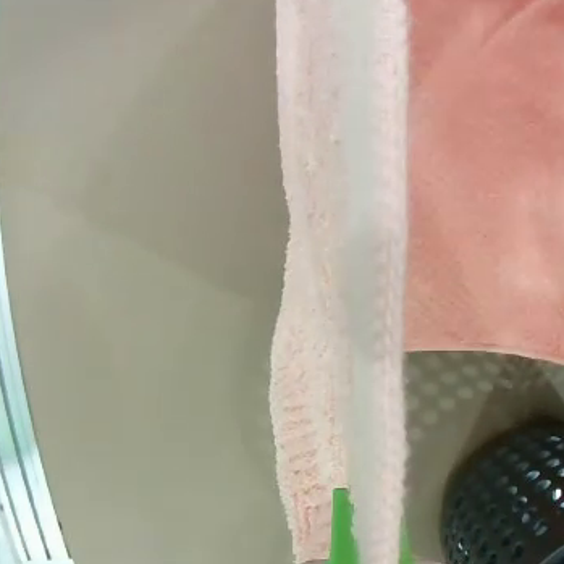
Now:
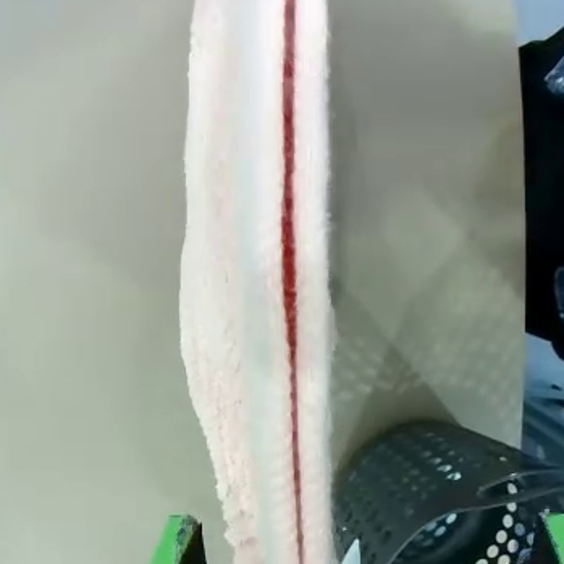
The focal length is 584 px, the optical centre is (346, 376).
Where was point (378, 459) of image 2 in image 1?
[501, 464]
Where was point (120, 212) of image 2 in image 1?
[228, 187]
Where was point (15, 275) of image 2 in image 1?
[109, 254]
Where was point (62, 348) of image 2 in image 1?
[160, 334]
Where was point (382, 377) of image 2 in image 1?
[504, 374]
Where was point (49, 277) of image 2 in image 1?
[147, 256]
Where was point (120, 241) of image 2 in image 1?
[227, 219]
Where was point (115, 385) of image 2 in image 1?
[218, 375]
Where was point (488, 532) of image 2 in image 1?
out of view
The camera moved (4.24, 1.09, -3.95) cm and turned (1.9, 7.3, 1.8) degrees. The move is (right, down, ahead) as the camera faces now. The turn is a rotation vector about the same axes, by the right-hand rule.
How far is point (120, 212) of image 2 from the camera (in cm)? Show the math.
Match in image 1: (228, 187)
Lens distortion: too large to triangulate
Depth by eye ≈ 46.6 cm
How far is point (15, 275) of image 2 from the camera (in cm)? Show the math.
Match in image 1: (109, 254)
Lens distortion: too large to triangulate
Depth by eye ≈ 45.0 cm
